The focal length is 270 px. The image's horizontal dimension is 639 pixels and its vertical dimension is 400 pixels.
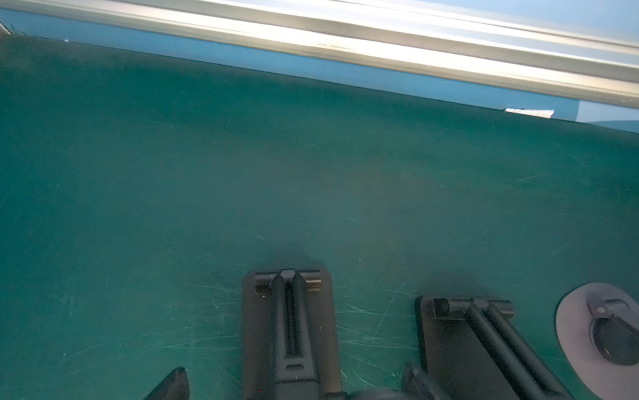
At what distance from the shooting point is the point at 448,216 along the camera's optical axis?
0.820 ft

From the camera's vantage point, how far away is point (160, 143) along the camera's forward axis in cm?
23.8

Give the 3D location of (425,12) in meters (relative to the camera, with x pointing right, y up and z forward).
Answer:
(0.072, 0.121, 0.207)

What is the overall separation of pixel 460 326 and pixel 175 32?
302 millimetres

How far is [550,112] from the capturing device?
1.003 ft

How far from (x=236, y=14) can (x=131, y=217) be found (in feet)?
0.556

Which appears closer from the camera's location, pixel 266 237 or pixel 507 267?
pixel 266 237

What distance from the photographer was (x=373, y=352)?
0.196 meters

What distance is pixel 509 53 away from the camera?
211 mm

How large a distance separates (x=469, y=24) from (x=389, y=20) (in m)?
0.056

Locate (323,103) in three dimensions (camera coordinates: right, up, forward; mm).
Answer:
(2, 89, 280)

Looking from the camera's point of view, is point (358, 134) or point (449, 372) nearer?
point (449, 372)

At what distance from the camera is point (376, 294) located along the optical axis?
0.214 meters

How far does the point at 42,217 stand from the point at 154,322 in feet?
0.428

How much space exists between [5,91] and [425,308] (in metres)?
0.425

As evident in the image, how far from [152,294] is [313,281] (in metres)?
0.126

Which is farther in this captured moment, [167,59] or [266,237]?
[167,59]

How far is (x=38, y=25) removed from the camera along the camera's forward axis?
264 millimetres

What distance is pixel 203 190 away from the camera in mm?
226

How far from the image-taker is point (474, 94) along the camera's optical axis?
0.294m

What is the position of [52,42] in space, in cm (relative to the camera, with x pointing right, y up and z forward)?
(-28.0, 15.5, 26.7)
